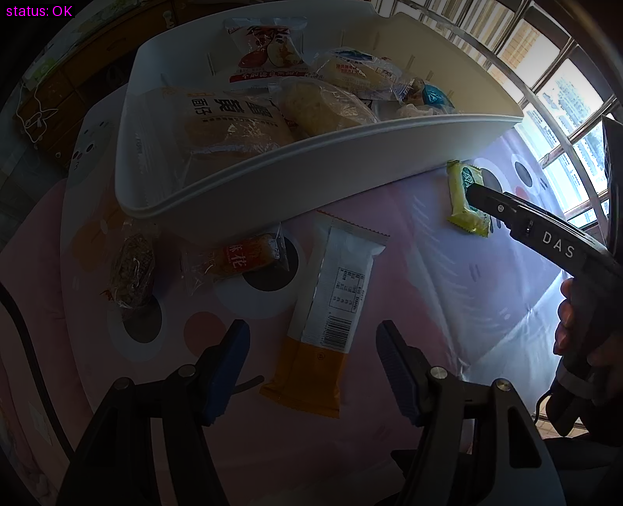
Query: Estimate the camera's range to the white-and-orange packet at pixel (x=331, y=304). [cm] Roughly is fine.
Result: 15cm.
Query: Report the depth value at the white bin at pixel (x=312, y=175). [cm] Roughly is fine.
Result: 12cm.
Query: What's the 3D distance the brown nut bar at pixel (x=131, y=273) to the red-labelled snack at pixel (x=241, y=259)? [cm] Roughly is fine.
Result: 8cm.
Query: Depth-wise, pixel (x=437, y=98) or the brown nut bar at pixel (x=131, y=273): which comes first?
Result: The brown nut bar at pixel (x=131, y=273).
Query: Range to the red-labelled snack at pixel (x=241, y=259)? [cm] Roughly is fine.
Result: 15cm.
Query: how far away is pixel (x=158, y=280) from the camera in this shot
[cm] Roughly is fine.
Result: 16cm.
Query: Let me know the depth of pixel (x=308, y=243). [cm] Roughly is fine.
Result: 17cm.
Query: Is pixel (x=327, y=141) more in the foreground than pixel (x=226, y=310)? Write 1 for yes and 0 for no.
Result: 1
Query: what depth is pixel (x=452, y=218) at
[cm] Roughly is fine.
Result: 18cm.
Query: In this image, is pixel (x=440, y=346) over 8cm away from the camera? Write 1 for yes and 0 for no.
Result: 1
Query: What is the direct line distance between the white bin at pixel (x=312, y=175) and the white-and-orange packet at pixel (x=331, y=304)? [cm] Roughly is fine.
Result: 8cm.
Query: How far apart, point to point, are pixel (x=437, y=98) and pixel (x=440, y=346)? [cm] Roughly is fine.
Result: 23cm.
